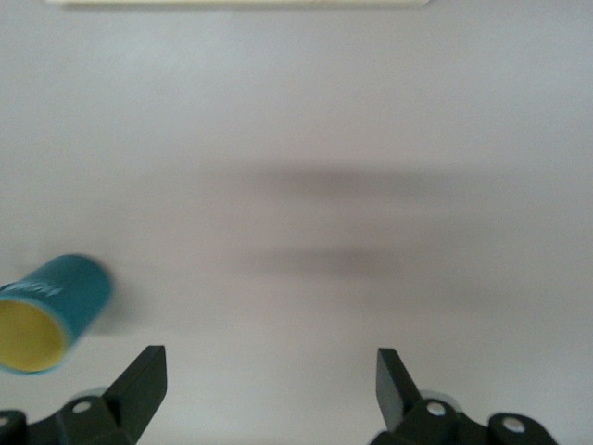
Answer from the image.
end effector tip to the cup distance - 25.3 centimeters
